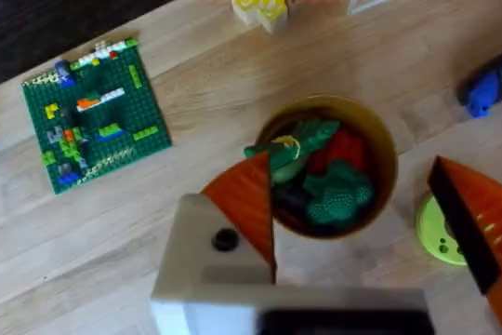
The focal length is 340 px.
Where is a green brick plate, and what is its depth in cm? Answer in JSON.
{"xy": [95, 111], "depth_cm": 46.1}
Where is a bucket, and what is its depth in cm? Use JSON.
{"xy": [383, 153], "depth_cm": 35.7}
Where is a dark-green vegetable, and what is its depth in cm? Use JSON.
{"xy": [304, 140], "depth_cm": 36.6}
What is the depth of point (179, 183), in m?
0.435
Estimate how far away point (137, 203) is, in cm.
43.3
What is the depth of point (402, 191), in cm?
41.5
